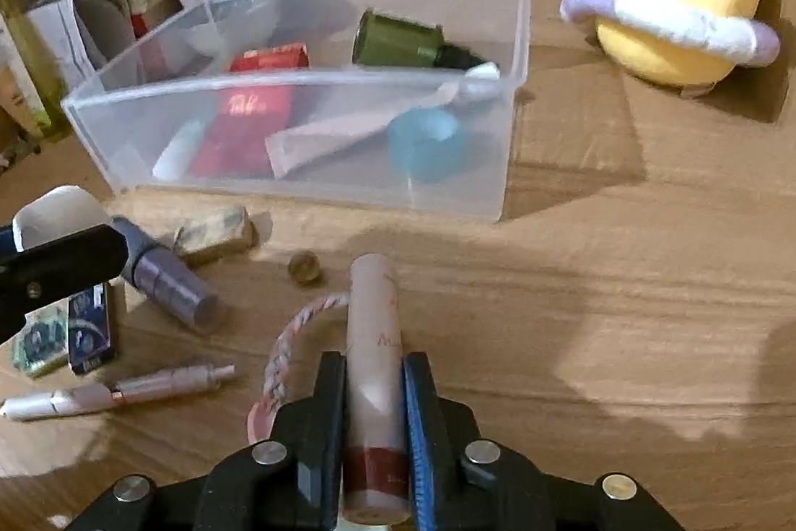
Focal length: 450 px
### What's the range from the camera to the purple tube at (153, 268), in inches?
7.2 in.

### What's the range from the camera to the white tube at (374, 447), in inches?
3.5 in.

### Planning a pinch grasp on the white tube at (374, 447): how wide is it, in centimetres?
1.3 cm.

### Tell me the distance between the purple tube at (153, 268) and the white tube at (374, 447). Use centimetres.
13.8 cm.

